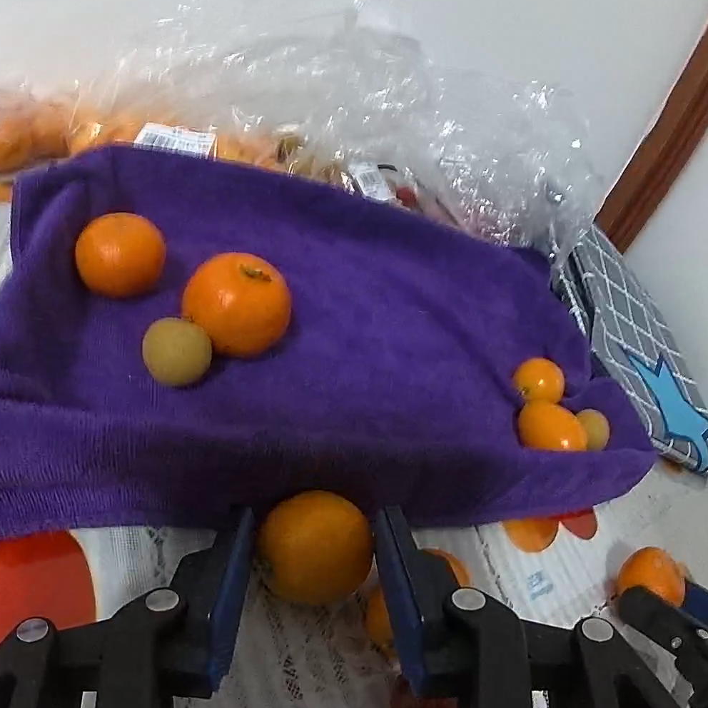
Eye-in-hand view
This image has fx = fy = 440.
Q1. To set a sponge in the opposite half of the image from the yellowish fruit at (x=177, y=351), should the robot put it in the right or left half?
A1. Right

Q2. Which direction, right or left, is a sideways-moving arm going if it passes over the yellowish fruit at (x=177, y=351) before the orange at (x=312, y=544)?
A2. Right

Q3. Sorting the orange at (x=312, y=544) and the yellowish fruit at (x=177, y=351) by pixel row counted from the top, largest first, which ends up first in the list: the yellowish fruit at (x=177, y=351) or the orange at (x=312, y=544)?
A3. The orange

